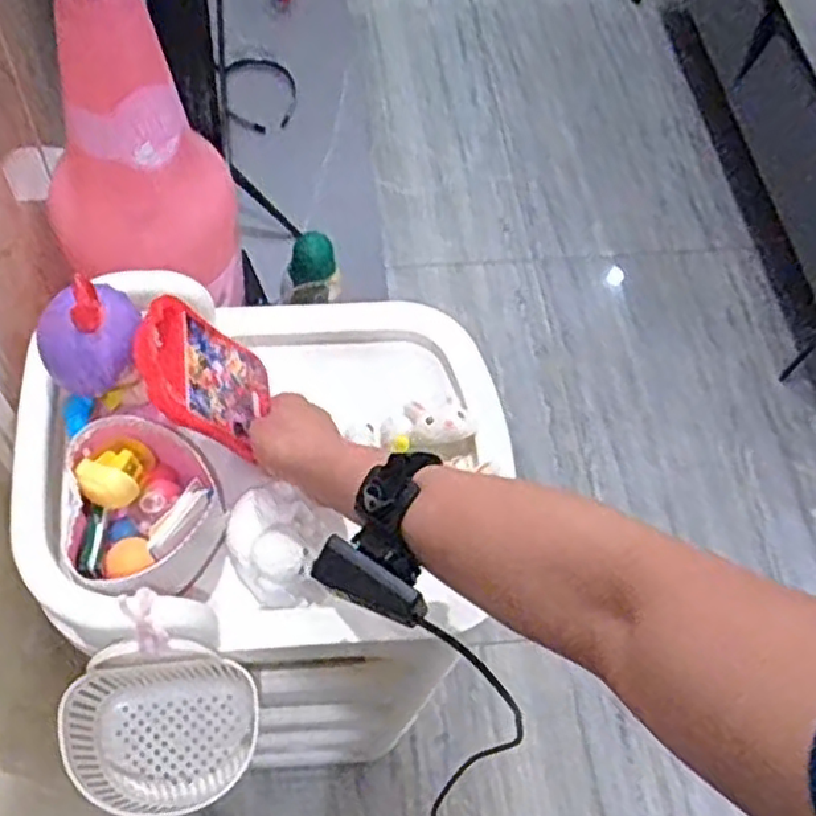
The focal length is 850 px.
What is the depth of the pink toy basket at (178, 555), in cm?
62.1
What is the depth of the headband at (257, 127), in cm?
136.3
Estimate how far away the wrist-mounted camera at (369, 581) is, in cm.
51.2
